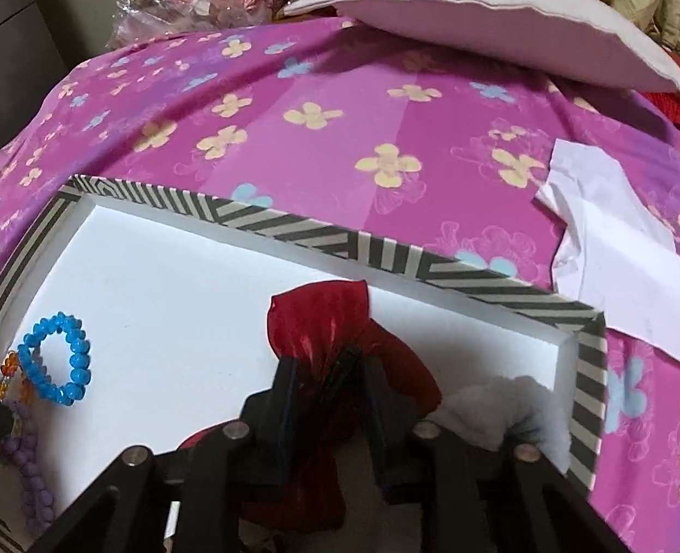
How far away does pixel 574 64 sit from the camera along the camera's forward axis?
0.703 feet

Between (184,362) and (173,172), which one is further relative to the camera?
(173,172)

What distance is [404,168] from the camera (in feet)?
0.663

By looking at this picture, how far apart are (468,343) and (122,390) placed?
0.168 metres

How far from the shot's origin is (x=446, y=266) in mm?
123

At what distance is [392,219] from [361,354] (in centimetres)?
8.6

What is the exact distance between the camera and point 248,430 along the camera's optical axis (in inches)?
3.01

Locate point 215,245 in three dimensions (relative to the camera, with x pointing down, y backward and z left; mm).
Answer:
(-17, -175, 69)

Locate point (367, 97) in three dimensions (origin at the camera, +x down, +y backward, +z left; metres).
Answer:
(-0.150, -0.252, -0.025)

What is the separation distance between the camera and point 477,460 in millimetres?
69

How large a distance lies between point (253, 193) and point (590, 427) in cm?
21.2

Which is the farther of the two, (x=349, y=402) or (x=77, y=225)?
(x=77, y=225)

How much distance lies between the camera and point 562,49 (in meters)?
0.200

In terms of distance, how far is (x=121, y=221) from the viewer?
194 millimetres

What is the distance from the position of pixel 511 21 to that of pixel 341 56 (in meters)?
0.182

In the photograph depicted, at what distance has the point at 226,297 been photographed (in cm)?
15.8

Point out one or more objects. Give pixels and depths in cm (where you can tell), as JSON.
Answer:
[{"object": "red fabric bow", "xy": [323, 311], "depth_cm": 13.8}, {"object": "purple bead bracelet", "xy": [29, 470]}, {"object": "white paper", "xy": [624, 257]}, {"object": "pale cushion", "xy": [476, 17], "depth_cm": 19.6}, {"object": "blue bead bracelet", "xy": [59, 366]}]

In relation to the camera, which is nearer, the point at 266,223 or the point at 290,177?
the point at 266,223
